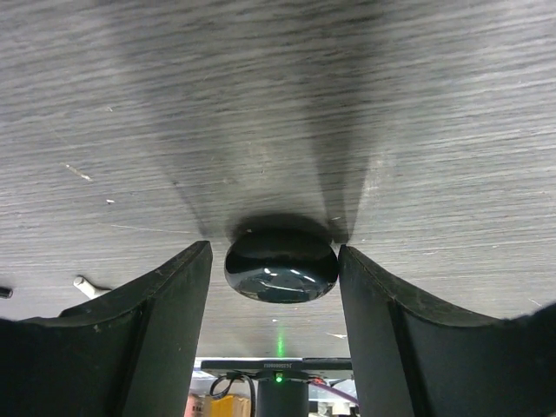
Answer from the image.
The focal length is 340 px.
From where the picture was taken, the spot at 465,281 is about 7.2 inches away.
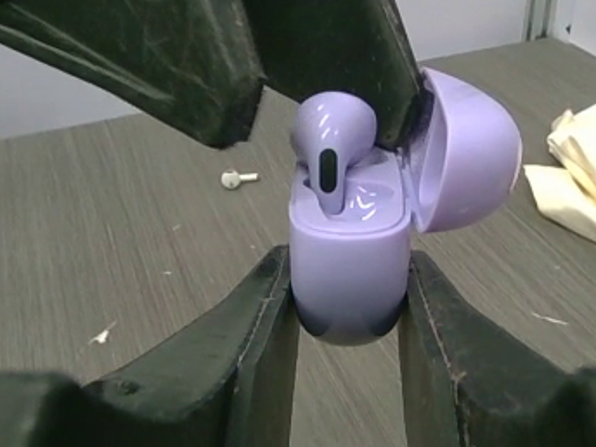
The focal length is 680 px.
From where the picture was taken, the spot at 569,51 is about 31.9 inches away.
